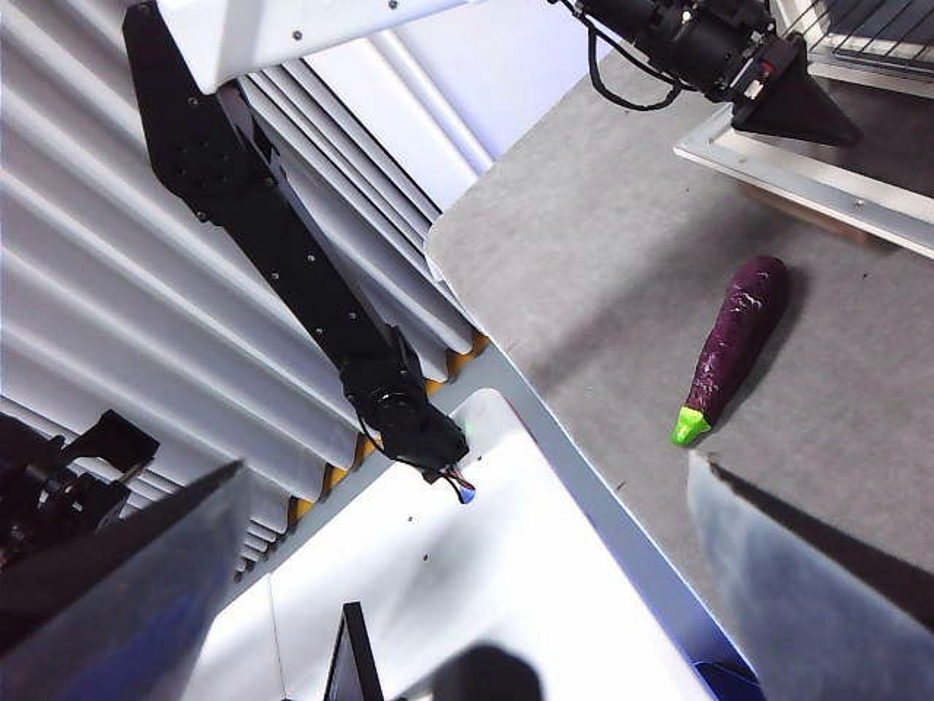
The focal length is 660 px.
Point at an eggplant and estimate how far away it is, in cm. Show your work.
Pixel: (756, 292)
Endpoints: (701, 432), (773, 257)
Span in the image = √((773 − 701)² + (432 − 257)²) = 189 px
Real span ≈ 15.3 cm
Distance = focal length × real span ÷ span in the image = 660 × 15.3 ÷ 189 = 53.4 cm
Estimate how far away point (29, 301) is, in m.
1.416
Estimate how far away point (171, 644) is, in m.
0.099
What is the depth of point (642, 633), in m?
0.453
